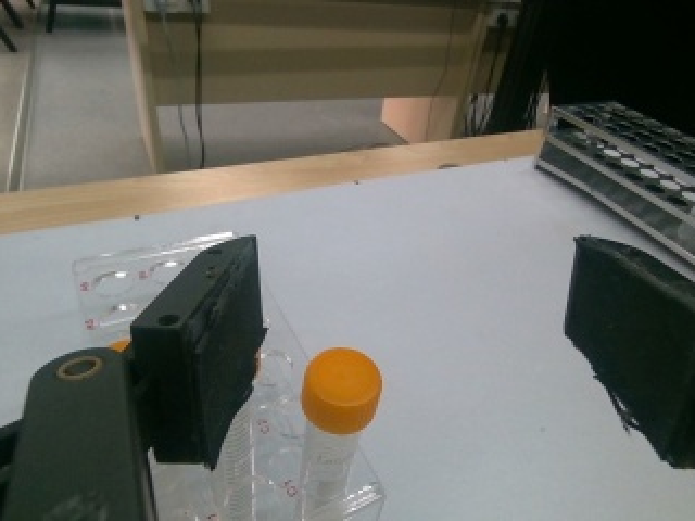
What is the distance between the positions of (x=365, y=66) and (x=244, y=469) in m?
1.616

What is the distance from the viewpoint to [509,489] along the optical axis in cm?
22.9

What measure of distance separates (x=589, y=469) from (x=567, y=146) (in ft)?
1.160

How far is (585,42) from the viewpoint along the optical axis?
1.266 metres

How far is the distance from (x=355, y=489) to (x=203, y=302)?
0.348 feet

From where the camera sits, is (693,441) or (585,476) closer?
(693,441)

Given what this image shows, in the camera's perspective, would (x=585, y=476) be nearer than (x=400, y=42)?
Yes

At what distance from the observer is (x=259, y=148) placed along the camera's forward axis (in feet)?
6.545

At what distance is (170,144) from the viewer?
1.643 m

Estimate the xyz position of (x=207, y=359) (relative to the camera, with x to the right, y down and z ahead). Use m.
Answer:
(-0.021, 0.015, 0.072)

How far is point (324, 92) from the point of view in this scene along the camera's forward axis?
159.8 cm

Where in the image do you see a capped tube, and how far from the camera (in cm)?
(337,433), 12.3 cm

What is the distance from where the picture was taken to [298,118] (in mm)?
2314

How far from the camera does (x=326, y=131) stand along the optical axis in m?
2.229

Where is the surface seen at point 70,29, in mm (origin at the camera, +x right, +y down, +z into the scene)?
(-1816, -1520, 3146)

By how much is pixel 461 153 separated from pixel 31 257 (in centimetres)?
46.7

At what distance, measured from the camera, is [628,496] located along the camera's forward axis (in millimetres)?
233

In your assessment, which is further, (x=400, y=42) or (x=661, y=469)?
(x=400, y=42)
